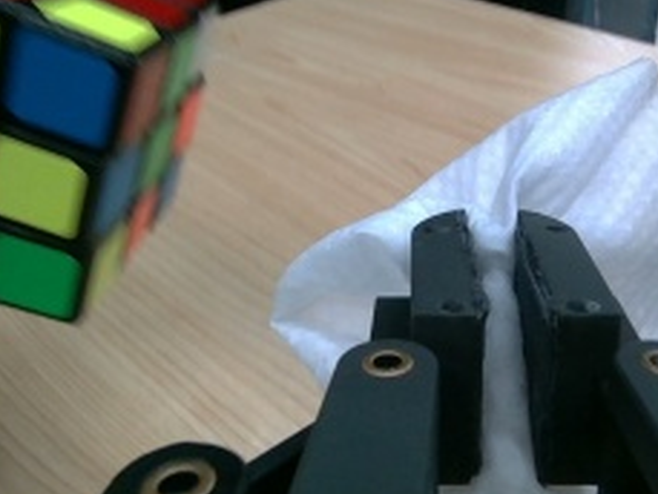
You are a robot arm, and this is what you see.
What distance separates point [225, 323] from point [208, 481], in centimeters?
~20.7 centimeters
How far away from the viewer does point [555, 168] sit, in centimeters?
~12.0 centimeters
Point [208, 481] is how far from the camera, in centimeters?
~5.7 centimeters
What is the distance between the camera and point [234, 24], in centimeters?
~53.1 centimeters
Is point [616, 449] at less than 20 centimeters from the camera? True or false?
True
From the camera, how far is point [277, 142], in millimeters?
~372 millimeters
